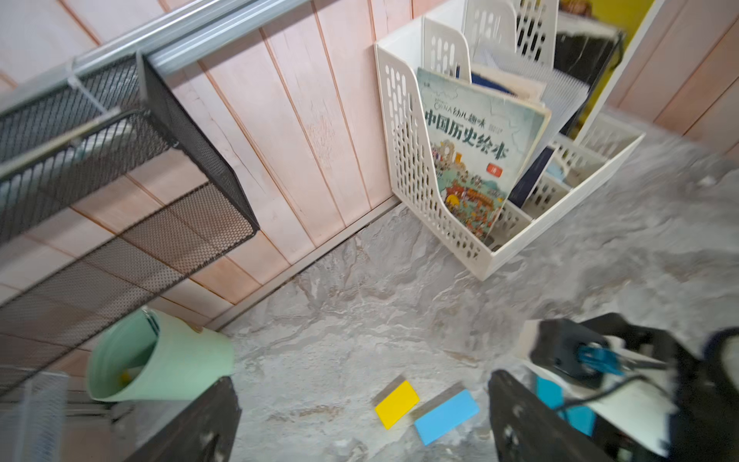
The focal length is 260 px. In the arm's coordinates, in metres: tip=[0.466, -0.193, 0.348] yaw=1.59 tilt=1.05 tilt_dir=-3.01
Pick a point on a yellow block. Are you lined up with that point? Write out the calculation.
Yellow block: pixel (401, 400)
Spot straight below the gripper: (408, 404)
Offset right in the picture ≈ -0.009 m
Offset up in the picture ≈ 0.005 m
Picture right, in the arm's axes = (cos(yaw), sin(yaw)) = (cos(1.59), sin(1.59)) = (-0.019, 1.000)
Picture up, in the arm's axes = (-sin(yaw), cos(yaw)) = (-1.000, -0.019)
Move = offset right * picture right + offset up * picture up = -0.009 * (-0.019, 1.000) + 0.005 * (-1.000, -0.019) = (-0.005, -0.009) m
Goal = tip + move = (0.466, -0.193) + (-0.005, -0.009) = (0.461, -0.202) m
Distance to move = sqrt((-0.005)^2 + (-0.009)^2) = 0.010 m
Lined up (within 0.02 m)? 0.010 < 0.02, so yes
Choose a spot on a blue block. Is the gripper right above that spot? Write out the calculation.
Blue block: pixel (460, 406)
Spot straight below the gripper: (408, 404)
Offset right in the picture ≈ 0.071 m
Offset up in the picture ≈ -0.003 m
Picture right, in the arm's axes = (cos(yaw), sin(yaw)) = (cos(1.59), sin(1.59)) = (-0.019, 1.000)
Picture up, in the arm's axes = (-sin(yaw), cos(yaw)) = (-1.000, -0.019)
Move = offset right * picture right + offset up * picture up = 0.071 * (-0.019, 1.000) + (-0.003) * (-1.000, -0.019) = (0.002, 0.071) m
Goal = tip + move = (0.466, -0.193) + (0.002, 0.071) = (0.468, -0.122) m
Distance to move = sqrt(0.002^2 + 0.071^2) = 0.071 m
Lined up (within 0.02 m)? 0.071 >= 0.02, so no
